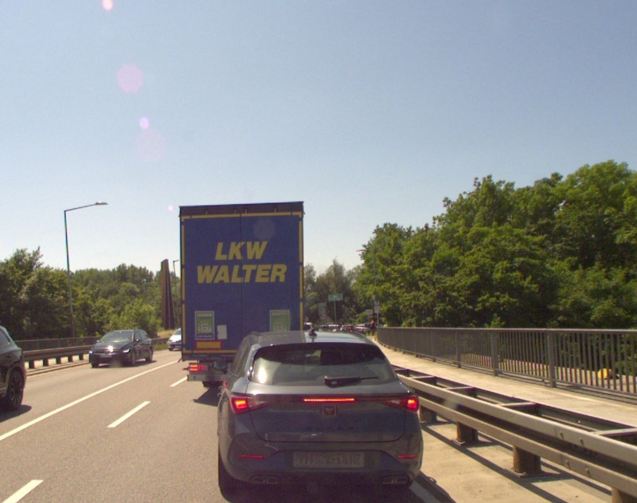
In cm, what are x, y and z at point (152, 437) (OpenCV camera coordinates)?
(-226, 247, 713)

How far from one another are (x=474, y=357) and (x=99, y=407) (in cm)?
869

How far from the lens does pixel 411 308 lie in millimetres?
44932

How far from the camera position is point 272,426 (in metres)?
4.17

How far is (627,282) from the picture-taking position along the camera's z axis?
161ft

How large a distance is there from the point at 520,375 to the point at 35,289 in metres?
26.5

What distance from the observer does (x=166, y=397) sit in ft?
37.0

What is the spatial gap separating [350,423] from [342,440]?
0.15 metres

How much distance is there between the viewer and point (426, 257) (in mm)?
54831

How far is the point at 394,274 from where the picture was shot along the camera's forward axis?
50298 mm

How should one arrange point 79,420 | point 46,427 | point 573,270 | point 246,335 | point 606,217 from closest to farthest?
point 246,335
point 46,427
point 79,420
point 573,270
point 606,217

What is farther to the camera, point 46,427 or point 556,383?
point 556,383

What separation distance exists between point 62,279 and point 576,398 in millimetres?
31061

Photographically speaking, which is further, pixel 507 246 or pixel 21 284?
pixel 507 246

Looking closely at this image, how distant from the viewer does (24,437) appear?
6849 millimetres

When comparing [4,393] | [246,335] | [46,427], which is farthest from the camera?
[4,393]

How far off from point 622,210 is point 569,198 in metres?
9.67

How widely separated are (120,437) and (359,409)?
4.25 meters

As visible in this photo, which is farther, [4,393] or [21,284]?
[21,284]

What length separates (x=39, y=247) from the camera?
34.4 metres

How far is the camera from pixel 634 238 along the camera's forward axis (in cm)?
5978

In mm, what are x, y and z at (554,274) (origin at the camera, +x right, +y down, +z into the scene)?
(19550, 2248, 53964)

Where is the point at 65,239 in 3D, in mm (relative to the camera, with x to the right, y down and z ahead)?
(-14751, -793, 30866)
